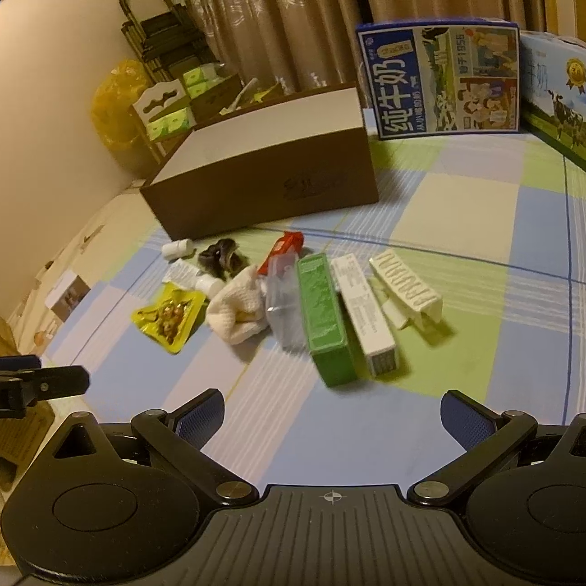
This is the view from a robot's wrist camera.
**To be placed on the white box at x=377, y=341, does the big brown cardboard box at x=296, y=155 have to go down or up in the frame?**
down

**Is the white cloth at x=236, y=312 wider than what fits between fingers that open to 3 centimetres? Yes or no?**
Yes

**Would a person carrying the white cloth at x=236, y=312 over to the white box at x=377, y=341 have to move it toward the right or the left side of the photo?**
right

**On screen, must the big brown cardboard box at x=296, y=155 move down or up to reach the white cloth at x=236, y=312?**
down

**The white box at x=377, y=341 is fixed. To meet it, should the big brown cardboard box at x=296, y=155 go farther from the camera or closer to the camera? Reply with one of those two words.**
closer

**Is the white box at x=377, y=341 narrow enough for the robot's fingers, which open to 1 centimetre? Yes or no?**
No

